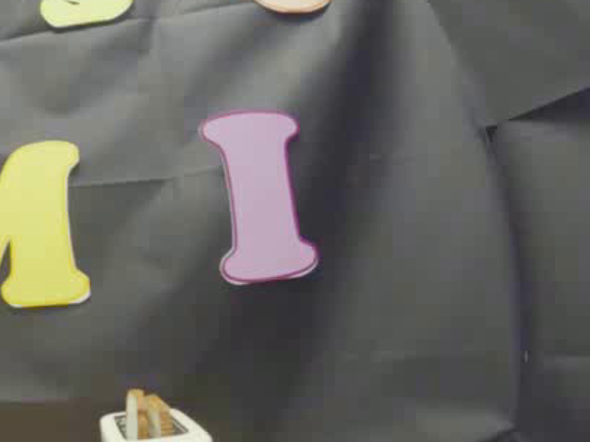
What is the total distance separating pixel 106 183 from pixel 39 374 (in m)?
0.372

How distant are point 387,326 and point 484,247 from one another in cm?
24.7

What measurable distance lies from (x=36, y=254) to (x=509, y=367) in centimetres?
86.3

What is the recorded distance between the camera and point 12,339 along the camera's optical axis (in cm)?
63.3

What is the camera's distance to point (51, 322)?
65.6cm

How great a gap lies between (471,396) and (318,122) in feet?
1.927

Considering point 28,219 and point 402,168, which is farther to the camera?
point 402,168

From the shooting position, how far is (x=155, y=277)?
71.0 centimetres

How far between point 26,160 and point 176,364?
0.464 metres

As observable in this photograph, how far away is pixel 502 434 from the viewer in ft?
2.467

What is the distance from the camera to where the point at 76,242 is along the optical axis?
698 millimetres

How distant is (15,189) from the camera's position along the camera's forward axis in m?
0.696

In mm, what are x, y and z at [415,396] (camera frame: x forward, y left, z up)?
(756, -226, -313)

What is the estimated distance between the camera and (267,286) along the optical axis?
2.470ft

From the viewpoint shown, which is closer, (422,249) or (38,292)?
(38,292)

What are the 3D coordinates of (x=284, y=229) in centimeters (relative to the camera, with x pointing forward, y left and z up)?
(76.6, 1.6, -1.5)

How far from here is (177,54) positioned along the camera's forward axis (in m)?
0.809

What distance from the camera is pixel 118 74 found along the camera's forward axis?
2.593 feet

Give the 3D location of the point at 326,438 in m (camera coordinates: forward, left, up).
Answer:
(0.722, -0.077, -0.392)

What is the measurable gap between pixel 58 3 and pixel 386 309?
2.936 ft
